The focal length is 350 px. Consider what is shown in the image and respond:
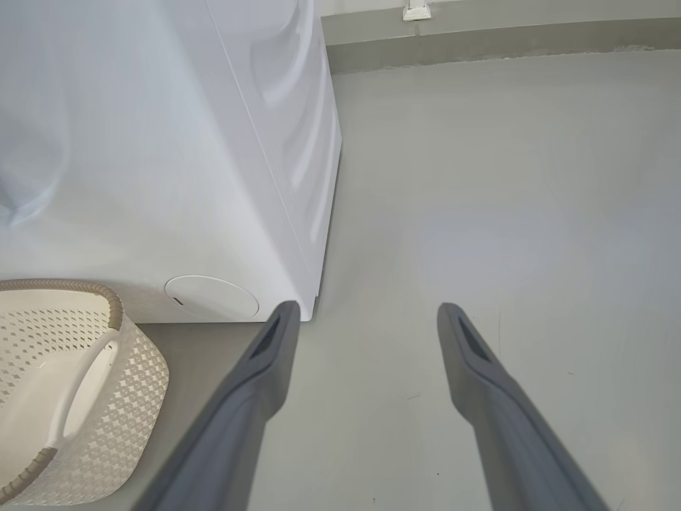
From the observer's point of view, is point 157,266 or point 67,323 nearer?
point 157,266

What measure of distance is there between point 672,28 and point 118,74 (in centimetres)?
111.1

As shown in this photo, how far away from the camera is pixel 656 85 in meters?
0.662

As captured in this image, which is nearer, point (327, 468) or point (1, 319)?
point (327, 468)

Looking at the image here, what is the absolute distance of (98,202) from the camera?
11.88 inches

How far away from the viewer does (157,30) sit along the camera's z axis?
0.624 ft

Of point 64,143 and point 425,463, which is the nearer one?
point 64,143

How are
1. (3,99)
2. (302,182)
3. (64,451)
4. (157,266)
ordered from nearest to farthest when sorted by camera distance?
(3,99) < (64,451) < (157,266) < (302,182)

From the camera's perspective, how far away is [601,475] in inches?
12.09

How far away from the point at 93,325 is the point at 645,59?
3.867 feet

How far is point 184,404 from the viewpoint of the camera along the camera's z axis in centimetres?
43.4

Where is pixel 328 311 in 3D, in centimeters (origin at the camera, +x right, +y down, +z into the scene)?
(-1.3, 7.7, 47.3)

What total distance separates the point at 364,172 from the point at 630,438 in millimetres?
521

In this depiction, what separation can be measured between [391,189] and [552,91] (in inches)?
17.28

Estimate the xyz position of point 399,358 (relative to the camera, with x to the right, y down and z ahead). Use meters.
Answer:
(0.073, 0.125, 0.416)

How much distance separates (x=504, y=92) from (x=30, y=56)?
2.563 feet

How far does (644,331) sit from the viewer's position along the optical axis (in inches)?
14.82

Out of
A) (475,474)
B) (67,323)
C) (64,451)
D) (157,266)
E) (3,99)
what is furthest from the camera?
(67,323)

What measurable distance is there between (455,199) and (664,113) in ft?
1.503

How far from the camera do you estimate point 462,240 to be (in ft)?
1.656

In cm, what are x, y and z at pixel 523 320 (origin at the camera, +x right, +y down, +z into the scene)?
(22.6, 8.1, 41.4)

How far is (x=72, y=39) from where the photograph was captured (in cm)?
19.7

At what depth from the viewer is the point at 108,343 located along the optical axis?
34.9 cm
